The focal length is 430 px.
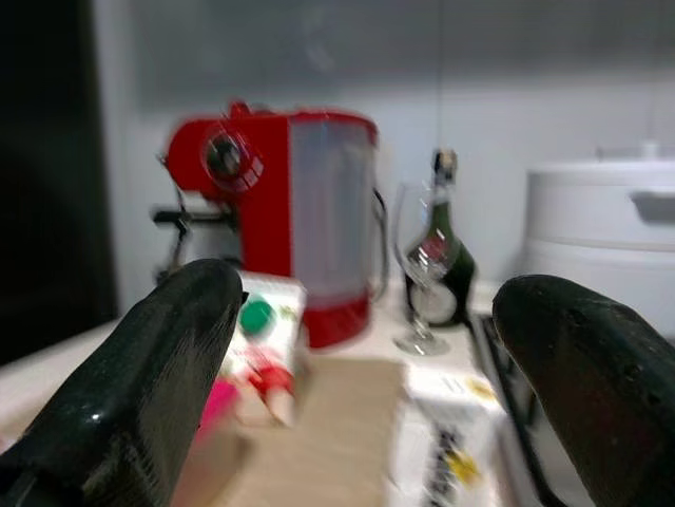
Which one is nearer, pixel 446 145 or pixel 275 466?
pixel 275 466

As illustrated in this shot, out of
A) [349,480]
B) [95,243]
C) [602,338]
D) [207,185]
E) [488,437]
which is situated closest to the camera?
[602,338]

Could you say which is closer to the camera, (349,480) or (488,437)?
(488,437)

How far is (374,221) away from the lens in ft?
2.105

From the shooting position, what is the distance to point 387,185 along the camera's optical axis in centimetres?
66.0

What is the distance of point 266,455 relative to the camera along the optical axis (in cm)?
29.6

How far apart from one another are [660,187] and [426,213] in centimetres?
25.9

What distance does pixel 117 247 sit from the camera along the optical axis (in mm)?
807

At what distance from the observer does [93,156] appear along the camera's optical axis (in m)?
0.778

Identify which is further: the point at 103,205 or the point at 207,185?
the point at 103,205

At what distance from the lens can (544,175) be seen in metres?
0.434

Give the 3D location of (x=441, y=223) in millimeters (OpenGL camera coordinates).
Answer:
(136, 33, -549)

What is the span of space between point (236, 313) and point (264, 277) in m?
0.404

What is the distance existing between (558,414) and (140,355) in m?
0.073

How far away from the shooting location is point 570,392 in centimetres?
7.5

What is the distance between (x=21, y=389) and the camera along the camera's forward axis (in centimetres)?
39.6

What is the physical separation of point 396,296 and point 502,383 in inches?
11.26

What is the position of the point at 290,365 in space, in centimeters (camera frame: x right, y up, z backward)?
(-3.6, -9.1, -33.4)

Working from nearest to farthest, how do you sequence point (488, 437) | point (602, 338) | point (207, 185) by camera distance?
1. point (602, 338)
2. point (488, 437)
3. point (207, 185)

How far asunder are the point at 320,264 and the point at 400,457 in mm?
309

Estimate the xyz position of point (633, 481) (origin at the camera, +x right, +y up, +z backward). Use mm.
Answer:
(44, -34, -62)

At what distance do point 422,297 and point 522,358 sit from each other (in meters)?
0.440

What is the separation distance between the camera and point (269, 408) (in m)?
0.331
